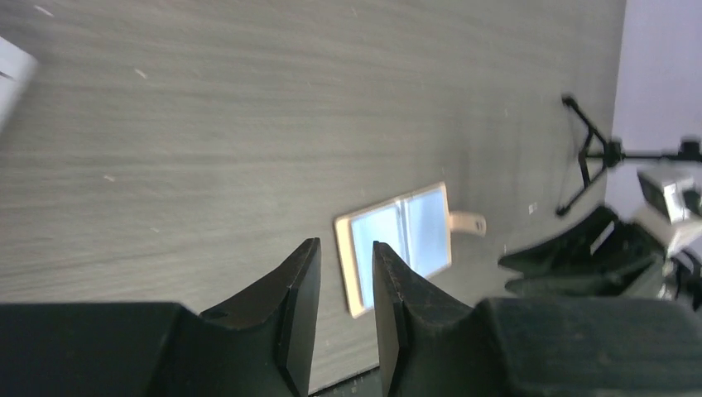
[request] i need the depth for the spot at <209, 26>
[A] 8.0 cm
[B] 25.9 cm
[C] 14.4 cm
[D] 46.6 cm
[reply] [B]
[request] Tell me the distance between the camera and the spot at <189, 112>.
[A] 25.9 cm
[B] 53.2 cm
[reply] [A]
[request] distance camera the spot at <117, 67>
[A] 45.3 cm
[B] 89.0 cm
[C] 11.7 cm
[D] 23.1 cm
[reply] [D]
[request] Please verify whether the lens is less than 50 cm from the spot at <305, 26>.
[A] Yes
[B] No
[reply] [A]
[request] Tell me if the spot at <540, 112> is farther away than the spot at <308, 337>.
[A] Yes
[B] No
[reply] [A]
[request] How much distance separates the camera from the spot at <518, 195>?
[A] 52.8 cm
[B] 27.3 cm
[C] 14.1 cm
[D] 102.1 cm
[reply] [A]
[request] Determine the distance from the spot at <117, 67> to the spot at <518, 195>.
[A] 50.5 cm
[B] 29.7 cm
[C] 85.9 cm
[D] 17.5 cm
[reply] [A]
